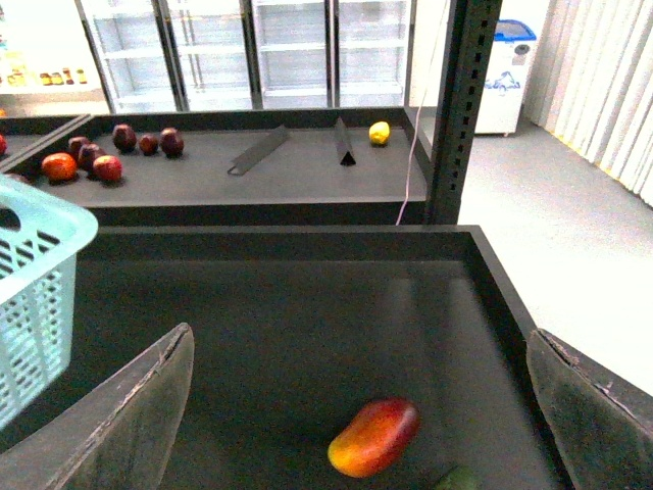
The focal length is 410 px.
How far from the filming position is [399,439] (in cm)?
46.7

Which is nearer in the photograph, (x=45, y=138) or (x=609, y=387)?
(x=609, y=387)

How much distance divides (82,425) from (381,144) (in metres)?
1.341

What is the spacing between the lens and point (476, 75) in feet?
2.124

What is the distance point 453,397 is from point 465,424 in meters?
0.040

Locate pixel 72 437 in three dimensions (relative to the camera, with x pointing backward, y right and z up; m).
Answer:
(-0.063, -0.040, -0.030)

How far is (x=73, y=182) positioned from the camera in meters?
1.154

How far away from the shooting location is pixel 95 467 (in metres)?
0.064

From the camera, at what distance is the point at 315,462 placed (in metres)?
0.473

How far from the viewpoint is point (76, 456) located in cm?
6.0

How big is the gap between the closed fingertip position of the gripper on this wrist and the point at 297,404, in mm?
480

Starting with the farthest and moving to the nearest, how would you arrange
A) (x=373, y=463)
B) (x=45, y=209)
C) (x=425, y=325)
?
(x=425, y=325), (x=373, y=463), (x=45, y=209)

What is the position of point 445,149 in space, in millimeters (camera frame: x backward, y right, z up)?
(-734, 214, 182)

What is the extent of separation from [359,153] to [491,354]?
814mm

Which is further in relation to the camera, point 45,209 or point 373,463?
point 373,463

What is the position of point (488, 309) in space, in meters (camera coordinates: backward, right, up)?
(-0.682, 0.272, -0.101)

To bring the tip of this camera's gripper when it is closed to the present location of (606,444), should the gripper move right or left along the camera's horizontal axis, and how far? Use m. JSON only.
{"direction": "right", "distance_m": 0.044}

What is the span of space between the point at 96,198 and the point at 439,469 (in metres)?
1.020

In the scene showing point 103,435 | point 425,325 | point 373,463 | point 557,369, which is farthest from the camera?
point 425,325

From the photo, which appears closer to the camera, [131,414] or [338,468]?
[131,414]

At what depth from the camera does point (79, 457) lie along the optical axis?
6.0 cm

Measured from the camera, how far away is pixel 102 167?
1128 mm

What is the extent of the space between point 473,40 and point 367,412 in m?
0.562

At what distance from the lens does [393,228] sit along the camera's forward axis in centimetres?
79.4

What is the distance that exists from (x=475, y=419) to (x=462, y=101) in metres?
0.489

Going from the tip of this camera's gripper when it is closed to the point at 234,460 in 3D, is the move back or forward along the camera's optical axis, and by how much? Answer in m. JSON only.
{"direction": "forward", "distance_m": 0.378}

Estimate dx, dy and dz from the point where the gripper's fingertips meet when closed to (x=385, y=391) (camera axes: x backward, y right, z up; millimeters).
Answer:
(-457, 72, -172)
